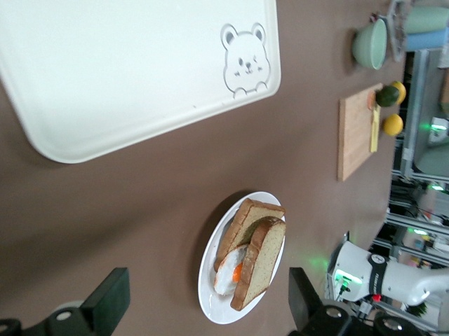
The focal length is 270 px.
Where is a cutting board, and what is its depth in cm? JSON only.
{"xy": [356, 115], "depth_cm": 79.0}
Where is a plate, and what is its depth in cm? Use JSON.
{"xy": [215, 306], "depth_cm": 43.1}
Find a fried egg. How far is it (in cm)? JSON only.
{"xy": [226, 278], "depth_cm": 42.5}
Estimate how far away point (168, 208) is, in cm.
35.7
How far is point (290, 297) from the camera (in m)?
0.145
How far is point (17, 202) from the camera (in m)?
0.234
